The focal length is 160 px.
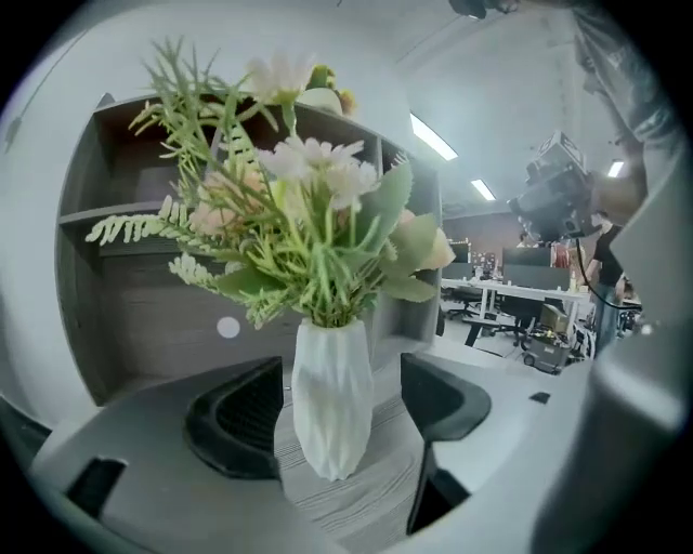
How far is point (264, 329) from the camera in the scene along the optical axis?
314 mm

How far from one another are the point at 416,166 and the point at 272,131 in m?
0.42

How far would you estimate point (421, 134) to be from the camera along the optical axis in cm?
138.8

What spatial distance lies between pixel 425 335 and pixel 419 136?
210.1 cm

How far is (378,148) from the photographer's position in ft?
1.01

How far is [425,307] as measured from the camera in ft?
1.52

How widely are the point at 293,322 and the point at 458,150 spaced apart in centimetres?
343.7

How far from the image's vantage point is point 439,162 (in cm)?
242.0

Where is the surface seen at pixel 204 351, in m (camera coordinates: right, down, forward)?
(-0.282, 0.149, 0.247)

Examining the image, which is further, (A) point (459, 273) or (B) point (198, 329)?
(A) point (459, 273)

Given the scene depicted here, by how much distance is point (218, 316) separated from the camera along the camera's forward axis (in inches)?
10.38

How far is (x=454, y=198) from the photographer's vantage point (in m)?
3.26

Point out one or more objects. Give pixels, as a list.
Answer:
- vase (331, 395)

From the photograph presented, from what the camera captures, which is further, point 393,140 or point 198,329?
point 393,140

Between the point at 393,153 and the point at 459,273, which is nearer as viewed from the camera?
the point at 393,153

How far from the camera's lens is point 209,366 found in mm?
252

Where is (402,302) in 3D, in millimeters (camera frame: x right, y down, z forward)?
(187, 87, 528)

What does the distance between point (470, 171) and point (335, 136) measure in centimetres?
370.2
